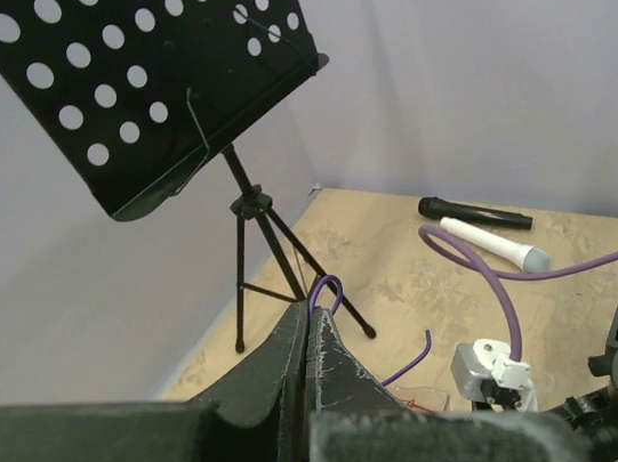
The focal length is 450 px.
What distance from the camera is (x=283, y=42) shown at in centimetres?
63.5

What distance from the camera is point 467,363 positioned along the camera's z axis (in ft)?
1.023

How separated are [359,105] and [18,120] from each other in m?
0.639

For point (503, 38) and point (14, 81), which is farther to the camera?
point (503, 38)

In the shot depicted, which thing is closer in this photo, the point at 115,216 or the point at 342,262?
the point at 115,216

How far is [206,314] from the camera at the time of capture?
37.62 inches

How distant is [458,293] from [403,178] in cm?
35.9

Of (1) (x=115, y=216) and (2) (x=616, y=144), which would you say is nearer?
(1) (x=115, y=216)

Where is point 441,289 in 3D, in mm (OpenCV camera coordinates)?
(250, 110, 826)

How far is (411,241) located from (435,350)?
0.275 meters

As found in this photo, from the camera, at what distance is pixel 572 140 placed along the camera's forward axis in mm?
788

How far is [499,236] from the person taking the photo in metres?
0.873

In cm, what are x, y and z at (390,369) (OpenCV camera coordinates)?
(13.6, 23.2, 73.6)

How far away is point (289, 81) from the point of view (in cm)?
63.8

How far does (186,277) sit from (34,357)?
0.293m

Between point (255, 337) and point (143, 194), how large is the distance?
0.459 metres

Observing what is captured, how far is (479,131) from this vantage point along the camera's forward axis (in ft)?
2.879

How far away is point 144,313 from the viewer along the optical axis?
2.755ft

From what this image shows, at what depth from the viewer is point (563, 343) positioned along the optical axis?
670 millimetres

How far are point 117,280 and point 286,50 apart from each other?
0.482 metres

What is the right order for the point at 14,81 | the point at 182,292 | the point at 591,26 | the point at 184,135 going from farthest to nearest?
the point at 182,292 → the point at 591,26 → the point at 184,135 → the point at 14,81

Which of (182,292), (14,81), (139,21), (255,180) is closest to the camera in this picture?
(14,81)

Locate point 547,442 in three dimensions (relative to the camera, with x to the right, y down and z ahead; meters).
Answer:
(0.017, 0.015, 0.031)
